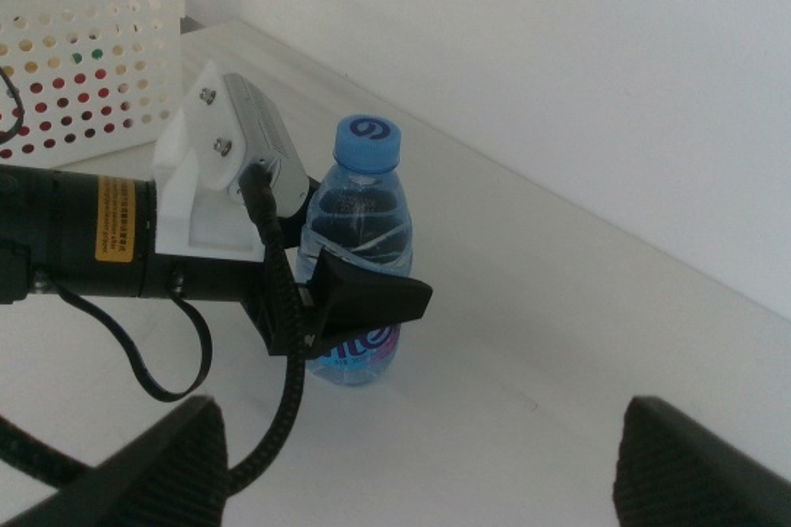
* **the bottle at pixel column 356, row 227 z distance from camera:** 13 inches
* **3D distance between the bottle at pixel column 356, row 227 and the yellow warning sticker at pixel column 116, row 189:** 4 inches
